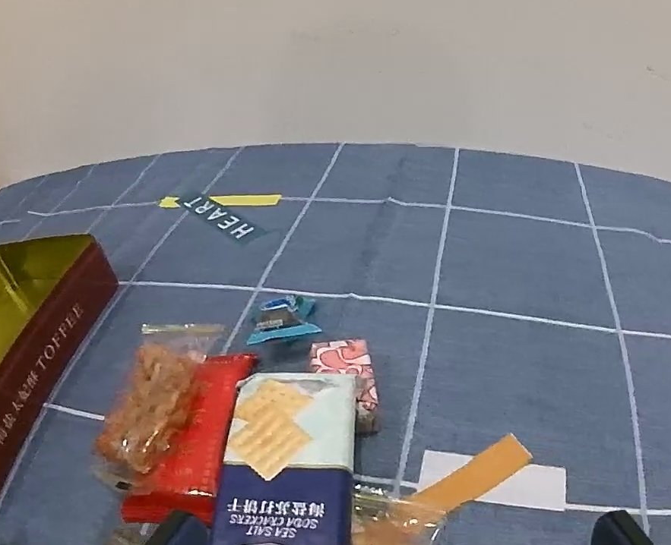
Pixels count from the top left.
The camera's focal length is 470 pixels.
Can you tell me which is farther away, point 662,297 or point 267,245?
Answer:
As for point 662,297 and point 267,245, the farther away is point 267,245.
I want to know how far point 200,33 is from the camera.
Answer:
Relative to the camera, point 200,33 sits at a depth of 48 centimetres.
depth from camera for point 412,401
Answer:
The camera is separated from point 412,401 by 24 centimetres.
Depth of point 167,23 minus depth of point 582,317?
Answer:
Point 167,23 is farther from the camera than point 582,317 by 20 centimetres.
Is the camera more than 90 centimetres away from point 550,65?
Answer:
no
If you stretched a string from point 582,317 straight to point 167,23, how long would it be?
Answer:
In the real scene, point 582,317 and point 167,23 are separated by 54 centimetres, point to point.
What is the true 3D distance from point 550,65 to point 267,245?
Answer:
The 3D distance between point 550,65 and point 267,245 comes to 32 centimetres.
